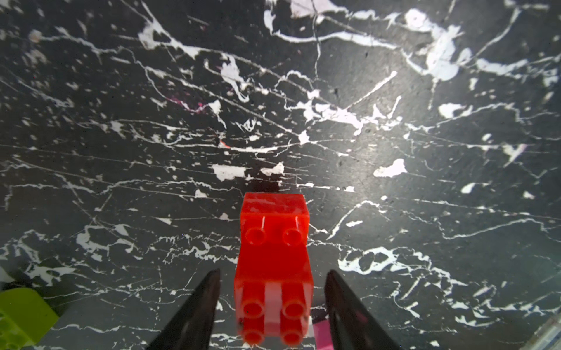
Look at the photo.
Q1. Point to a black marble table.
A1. (394, 211)

